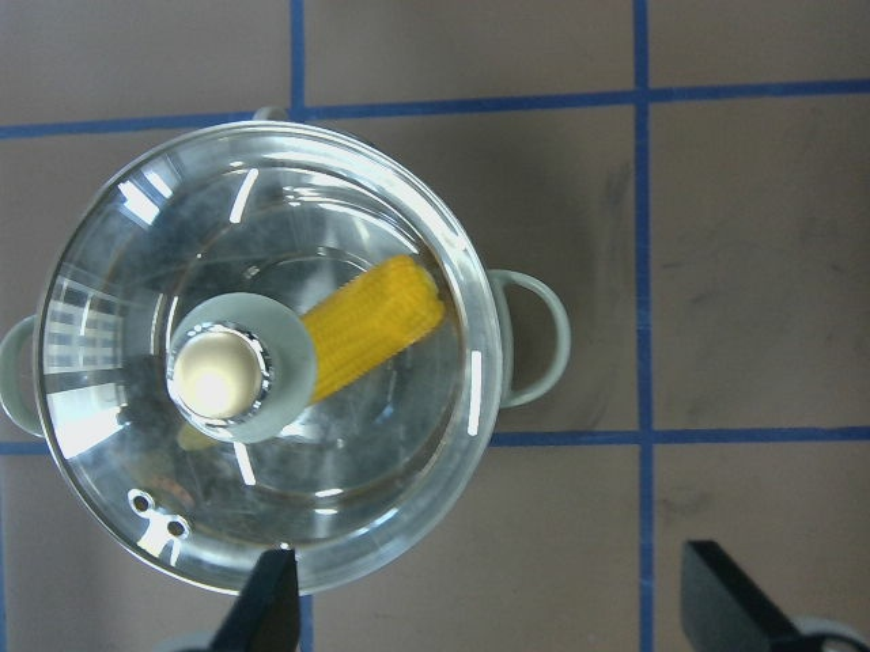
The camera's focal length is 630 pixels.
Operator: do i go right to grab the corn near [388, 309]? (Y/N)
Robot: N
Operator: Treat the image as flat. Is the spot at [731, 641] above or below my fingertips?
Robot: below
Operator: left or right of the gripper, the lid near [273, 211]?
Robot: left
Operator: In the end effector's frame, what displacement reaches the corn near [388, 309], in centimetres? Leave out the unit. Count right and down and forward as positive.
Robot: (-4.1, -5.0, 19.6)
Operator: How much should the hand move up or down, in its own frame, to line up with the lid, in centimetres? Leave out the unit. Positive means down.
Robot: -10.8
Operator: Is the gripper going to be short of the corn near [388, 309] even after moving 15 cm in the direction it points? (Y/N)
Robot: Y
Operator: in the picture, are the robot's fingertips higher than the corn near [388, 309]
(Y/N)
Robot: N
